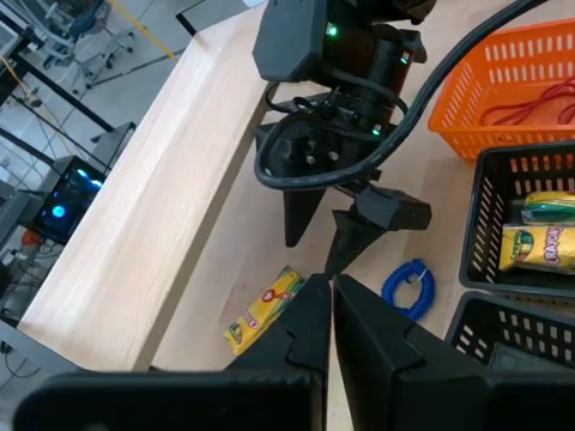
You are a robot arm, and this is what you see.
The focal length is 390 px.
### Based on this photo, what's the distance between the blue coil at x=409, y=287 and the surface at x=227, y=283?
21.5 cm

### Identify the one closer to the camera: the surface at x=246, y=35 or the blue coil at x=409, y=287.
the blue coil at x=409, y=287

### Nearer to camera: the surface at x=146, y=187, or the surface at x=109, y=339?
the surface at x=109, y=339

### Tell me the distance between the camera and the surface at x=227, y=283.
45.0 cm

